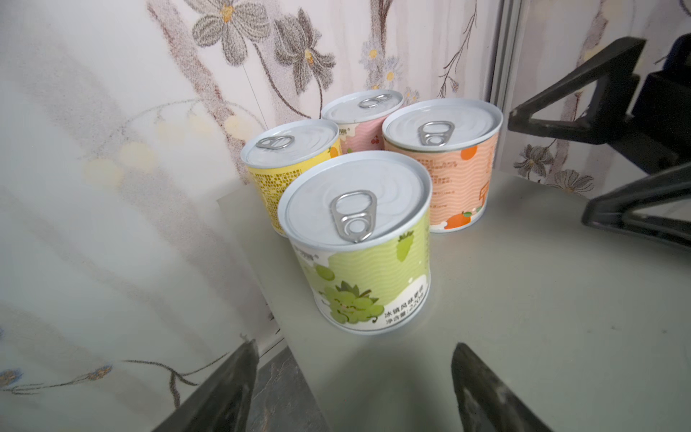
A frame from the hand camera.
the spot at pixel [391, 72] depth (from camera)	460 millimeters
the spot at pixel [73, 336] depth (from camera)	311 millimeters
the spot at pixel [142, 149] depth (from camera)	286 millimeters
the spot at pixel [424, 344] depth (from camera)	119 millimeters
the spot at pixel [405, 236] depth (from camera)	96 millimeters
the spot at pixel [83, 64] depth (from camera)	236 millimeters
